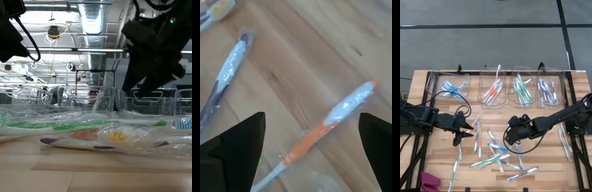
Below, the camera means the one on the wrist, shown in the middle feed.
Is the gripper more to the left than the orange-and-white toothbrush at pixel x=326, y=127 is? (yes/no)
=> Yes
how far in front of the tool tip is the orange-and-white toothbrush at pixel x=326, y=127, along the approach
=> Estimated 5.6cm.
